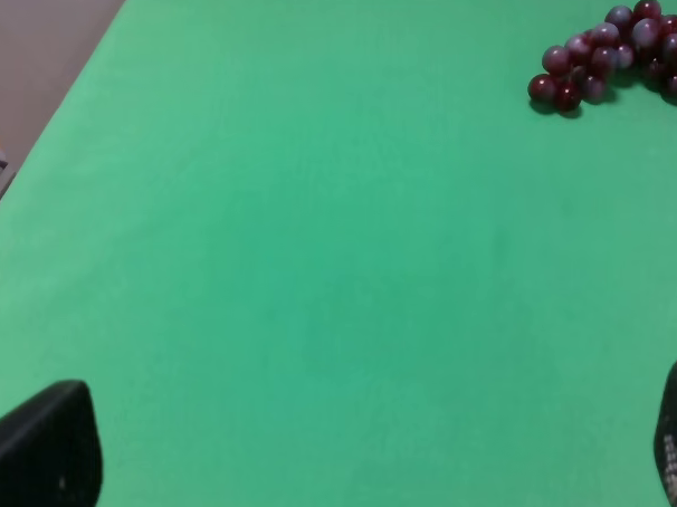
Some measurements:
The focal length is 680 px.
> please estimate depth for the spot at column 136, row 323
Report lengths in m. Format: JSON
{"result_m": 0.367}
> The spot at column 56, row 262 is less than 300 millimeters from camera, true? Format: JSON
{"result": false}
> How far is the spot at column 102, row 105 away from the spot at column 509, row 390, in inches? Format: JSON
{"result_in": 12.2}
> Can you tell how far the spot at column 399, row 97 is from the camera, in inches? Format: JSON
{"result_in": 18.1}
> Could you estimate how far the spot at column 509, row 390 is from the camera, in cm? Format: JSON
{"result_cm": 35.5}
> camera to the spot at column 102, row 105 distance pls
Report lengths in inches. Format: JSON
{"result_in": 17.6}
